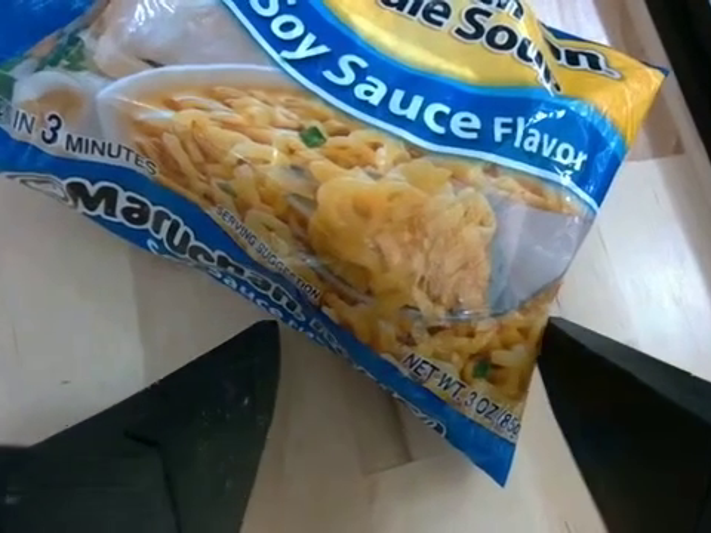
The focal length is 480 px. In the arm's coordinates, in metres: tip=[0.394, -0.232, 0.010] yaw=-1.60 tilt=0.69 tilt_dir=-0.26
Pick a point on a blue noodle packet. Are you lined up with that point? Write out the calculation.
Blue noodle packet: pixel (345, 222)
Where the gripper would land if lowered straight down: (419, 346)
Offset right in the picture ~ -0.020 m
Offset up in the picture ~ 0.017 m
Picture right, in the arm's axes = (cos(yaw), sin(yaw)) = (cos(-1.60), sin(-1.60)) = (-0.029, -1.000)
Picture up, in the arm's axes = (-sin(yaw), cos(yaw)) = (1.000, -0.029)
Move = offset right * picture right + offset up * picture up = -0.020 * (-0.029, -1.000) + 0.017 * (1.000, -0.029) = (0.018, 0.020) m
New position = tip + move = (0.394, -0.232) + (0.018, 0.020) = (0.412, -0.212) m
Distance to move = sqrt(0.018**2 + 0.020**2) = 0.027 m
Lined up (within 0.02 m)? 0.027 >= 0.02, so no
